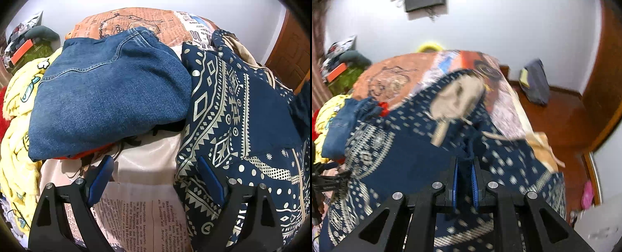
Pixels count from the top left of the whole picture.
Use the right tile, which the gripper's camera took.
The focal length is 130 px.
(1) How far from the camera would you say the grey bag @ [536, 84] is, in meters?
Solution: 1.119 meters
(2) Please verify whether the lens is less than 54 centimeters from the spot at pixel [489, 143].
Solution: yep
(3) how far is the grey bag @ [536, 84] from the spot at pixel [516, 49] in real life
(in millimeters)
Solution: 424 millimeters
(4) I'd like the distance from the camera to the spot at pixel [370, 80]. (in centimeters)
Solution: 46.0 centimeters
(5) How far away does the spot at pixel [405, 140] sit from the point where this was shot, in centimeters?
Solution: 25.4 centimeters
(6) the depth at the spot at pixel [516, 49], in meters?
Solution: 1.114 meters
